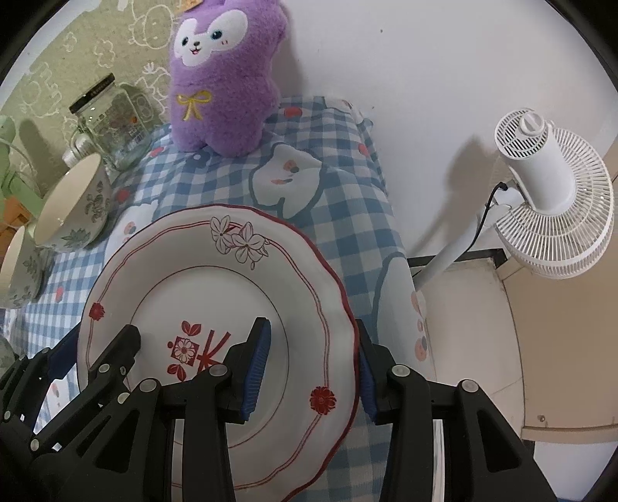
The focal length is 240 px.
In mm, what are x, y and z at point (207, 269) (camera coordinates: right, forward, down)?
(-63, 142, 3)

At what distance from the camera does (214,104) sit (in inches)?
6.78

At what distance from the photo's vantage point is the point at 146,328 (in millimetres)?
129

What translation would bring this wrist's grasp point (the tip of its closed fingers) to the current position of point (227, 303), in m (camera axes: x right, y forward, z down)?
(-0.048, 0.004, -0.014)

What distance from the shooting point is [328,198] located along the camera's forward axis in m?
0.187

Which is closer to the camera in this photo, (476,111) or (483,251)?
(476,111)

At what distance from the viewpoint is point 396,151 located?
0.391 metres

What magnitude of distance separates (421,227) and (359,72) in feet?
1.671

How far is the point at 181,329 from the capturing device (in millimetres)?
129

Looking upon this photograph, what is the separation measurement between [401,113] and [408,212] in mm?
307

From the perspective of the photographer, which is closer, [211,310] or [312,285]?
[312,285]

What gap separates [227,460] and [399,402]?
0.182ft

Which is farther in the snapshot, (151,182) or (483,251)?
(483,251)

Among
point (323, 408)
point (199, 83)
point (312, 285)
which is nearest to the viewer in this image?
point (323, 408)

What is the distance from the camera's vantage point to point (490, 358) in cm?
75.4

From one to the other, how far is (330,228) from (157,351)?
150mm

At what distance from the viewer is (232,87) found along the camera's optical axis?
6.47 inches

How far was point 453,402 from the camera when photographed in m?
0.061

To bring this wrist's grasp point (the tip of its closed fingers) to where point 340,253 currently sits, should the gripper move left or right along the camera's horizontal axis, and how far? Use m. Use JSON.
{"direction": "right", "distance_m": 0.023}

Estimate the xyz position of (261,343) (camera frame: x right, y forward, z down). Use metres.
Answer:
(-0.020, 0.097, 0.033)

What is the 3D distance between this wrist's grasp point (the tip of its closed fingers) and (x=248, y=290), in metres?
0.041

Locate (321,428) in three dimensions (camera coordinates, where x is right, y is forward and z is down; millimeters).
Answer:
(6, 80, 66)

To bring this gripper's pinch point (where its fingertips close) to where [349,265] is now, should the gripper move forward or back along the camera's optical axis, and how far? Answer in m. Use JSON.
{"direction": "forward", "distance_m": 0.037}

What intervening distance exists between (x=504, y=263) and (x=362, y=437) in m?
1.161

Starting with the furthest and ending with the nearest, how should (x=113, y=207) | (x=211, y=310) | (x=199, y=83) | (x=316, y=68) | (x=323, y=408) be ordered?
(x=316, y=68), (x=113, y=207), (x=199, y=83), (x=211, y=310), (x=323, y=408)

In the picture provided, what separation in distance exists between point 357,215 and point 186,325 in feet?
0.472

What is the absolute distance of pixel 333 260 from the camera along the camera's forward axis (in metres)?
0.169
